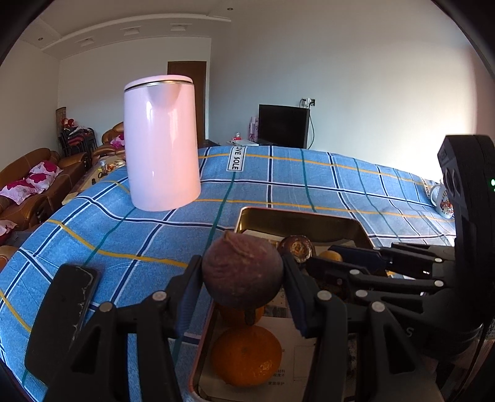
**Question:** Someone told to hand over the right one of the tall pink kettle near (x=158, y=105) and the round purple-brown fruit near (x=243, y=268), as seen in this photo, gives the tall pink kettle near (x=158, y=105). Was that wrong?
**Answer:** yes

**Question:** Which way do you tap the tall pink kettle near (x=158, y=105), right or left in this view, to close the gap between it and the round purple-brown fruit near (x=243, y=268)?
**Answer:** right

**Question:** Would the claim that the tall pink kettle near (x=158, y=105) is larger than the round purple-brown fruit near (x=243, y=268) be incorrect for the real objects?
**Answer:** no

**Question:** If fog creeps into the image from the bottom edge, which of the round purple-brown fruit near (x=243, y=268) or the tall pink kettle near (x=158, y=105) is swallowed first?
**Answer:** the round purple-brown fruit

